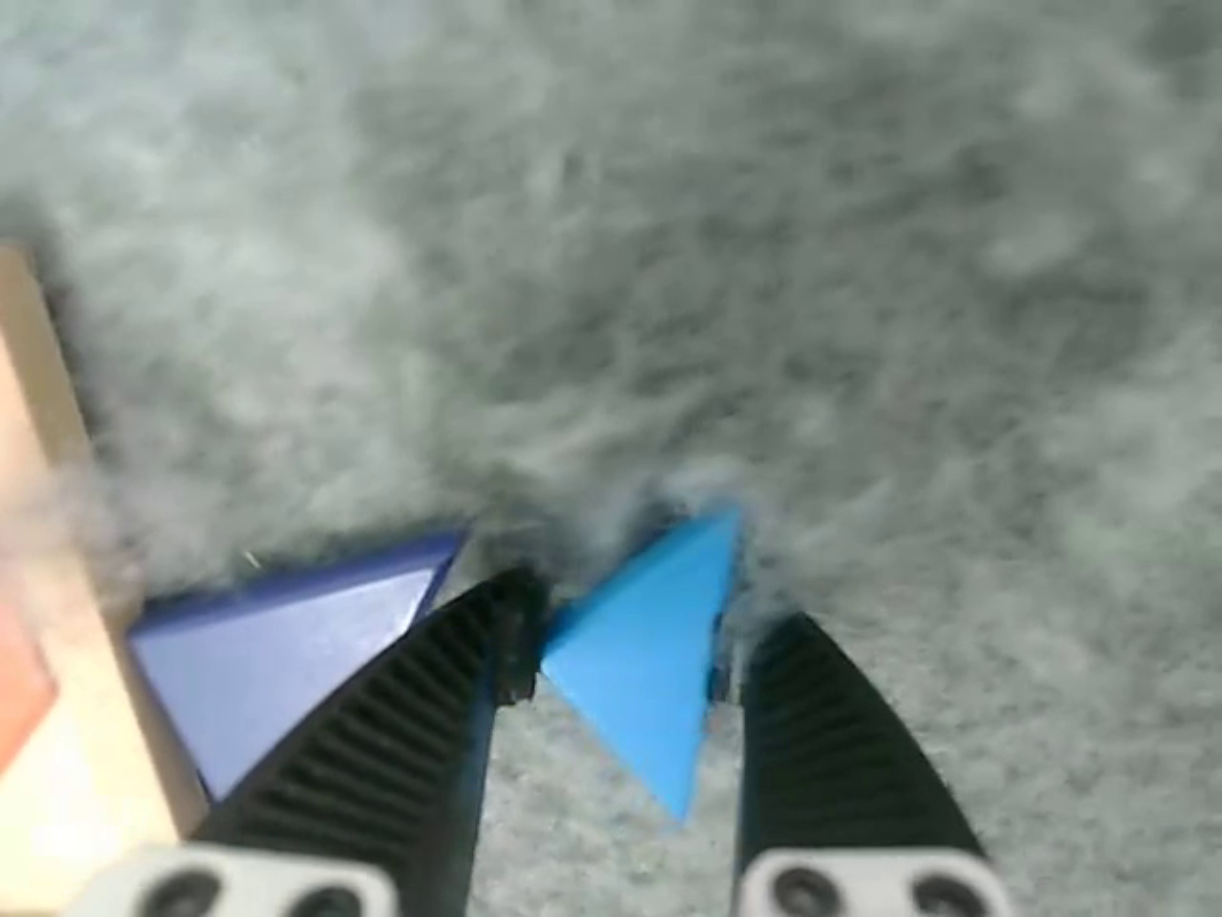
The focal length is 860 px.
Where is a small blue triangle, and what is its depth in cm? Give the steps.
Location: (631, 650)
Edge pixels: (551, 636), (711, 666)
Apparent size = √((711 − 551)² + (666 − 636)²) = 163 px
Physical size ≈ 2.2 cm
Depth = focal length × physical size / apparent size = 860 × 2.2 / 163 = 11.6 cm
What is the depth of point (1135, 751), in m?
0.12
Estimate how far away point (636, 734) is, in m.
0.12
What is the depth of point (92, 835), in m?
0.14
